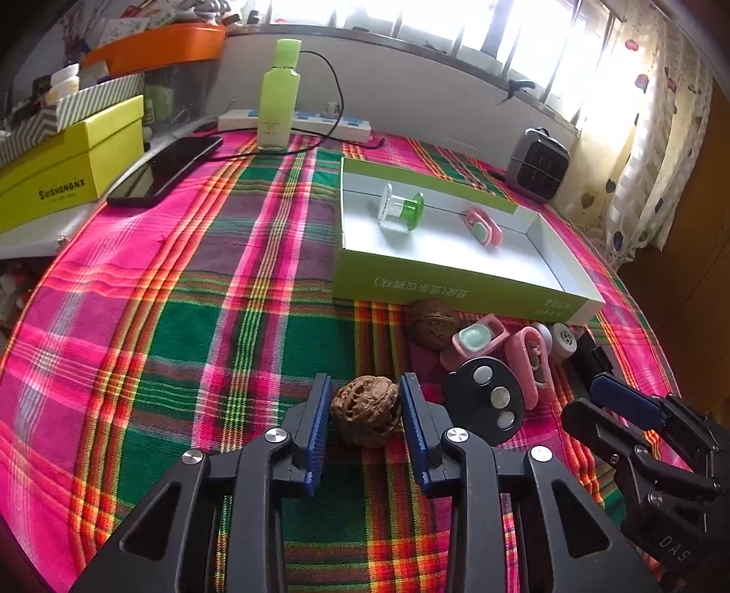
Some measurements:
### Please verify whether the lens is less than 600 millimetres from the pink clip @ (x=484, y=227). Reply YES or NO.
YES.

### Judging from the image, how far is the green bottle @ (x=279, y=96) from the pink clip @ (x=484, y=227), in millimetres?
Approximately 283 millimetres.

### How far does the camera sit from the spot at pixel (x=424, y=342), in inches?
Somewhere near 5.9 inches.

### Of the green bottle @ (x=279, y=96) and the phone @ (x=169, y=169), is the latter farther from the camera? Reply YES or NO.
NO.

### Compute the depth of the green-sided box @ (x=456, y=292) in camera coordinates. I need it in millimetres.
167 millimetres, roughly.

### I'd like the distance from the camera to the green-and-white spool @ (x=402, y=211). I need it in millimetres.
That's 218 millimetres.

